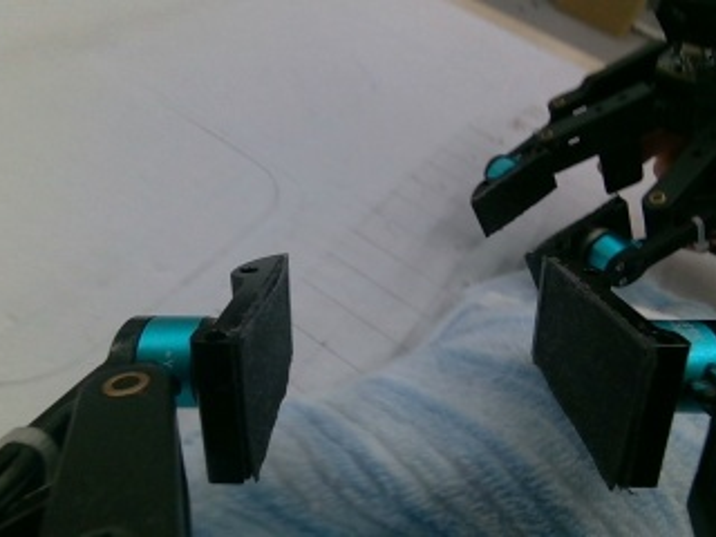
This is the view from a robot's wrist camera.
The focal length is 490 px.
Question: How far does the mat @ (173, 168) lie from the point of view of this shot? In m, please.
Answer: 0.223 m

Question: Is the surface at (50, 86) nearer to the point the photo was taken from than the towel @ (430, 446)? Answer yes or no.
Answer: no

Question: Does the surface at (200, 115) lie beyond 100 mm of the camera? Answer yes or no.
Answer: yes

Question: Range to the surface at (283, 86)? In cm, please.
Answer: 29.2 cm

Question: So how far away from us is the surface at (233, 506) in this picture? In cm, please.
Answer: 11.7 cm

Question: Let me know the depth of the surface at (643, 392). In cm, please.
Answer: 6.8 cm

